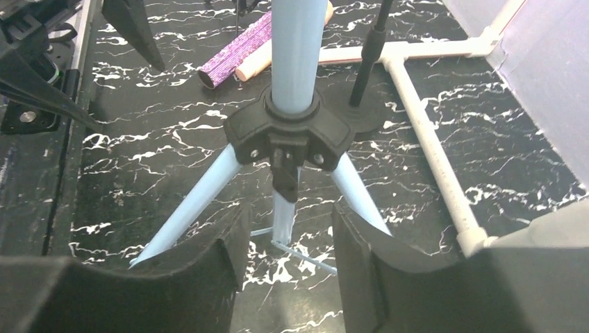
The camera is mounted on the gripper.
depth at the spot at pixel (x=134, y=220): 37 cm
which nearer the spot at pixel (x=344, y=80) vs the spot at pixel (x=510, y=193): The spot at pixel (x=510, y=193)
the spot at pixel (x=372, y=132) to the spot at pixel (x=510, y=193) dist: 21 cm
